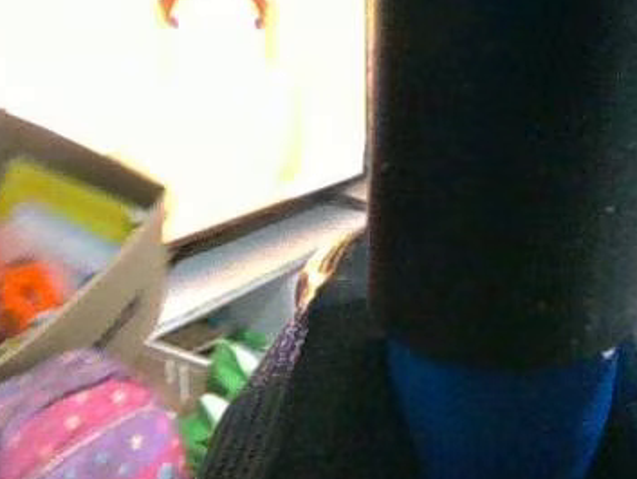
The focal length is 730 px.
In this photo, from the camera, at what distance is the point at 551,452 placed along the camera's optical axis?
59 millimetres

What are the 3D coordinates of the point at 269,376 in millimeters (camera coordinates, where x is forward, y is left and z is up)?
(66, 4, -12)

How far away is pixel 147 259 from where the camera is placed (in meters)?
0.94

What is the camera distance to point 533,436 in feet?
0.19

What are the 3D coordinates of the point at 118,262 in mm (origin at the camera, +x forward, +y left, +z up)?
(885, 229, -26)

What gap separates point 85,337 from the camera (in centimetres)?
86.6

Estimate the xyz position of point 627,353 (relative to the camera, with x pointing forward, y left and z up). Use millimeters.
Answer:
(62, -27, -10)

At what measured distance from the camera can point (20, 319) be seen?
815mm

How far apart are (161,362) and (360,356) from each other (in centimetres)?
98.5

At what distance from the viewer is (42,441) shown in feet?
2.31

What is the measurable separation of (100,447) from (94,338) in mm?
180

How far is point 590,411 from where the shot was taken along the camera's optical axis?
0.06 metres

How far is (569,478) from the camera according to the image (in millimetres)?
61

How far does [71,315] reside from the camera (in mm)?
831
